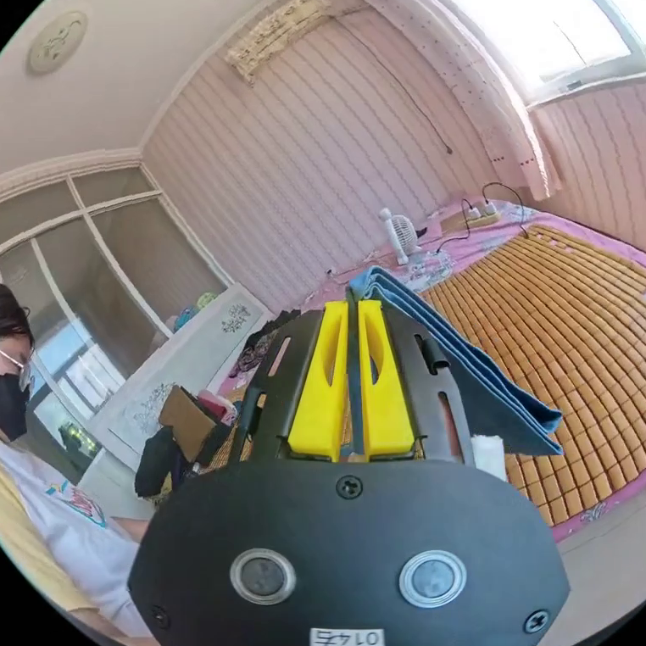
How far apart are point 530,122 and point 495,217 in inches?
30.19

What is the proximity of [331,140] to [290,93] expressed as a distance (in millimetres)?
632

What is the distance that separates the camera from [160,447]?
40.81 inches

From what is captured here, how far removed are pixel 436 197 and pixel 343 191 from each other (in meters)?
0.850

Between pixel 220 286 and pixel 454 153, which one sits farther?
pixel 220 286

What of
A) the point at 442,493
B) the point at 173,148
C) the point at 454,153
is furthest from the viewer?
the point at 173,148

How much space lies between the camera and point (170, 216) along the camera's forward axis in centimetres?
232.1

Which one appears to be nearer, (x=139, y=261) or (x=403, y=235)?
(x=403, y=235)

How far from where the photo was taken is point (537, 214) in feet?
2.264

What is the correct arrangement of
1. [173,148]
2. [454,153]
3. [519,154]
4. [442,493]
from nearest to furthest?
[442,493] < [519,154] < [454,153] < [173,148]

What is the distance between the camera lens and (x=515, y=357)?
17.38 inches

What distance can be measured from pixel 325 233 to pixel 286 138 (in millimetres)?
998

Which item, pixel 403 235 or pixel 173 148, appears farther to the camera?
pixel 173 148

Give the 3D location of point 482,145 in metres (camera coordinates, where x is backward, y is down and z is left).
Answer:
(-1.373, -1.531, -1.364)

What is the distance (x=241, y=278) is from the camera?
2.671m

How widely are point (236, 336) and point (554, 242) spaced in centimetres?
247.7

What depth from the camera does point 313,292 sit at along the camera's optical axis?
238.7cm

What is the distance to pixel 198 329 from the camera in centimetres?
204.0

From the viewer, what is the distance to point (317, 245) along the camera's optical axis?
2272mm

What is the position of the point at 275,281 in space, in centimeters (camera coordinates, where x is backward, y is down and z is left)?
(-260.1, -45.0, 54.1)

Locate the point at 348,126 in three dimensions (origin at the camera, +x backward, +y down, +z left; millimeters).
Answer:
(-1600, -1686, -173)

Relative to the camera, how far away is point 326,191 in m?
1.963

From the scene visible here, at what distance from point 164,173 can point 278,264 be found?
1826 millimetres
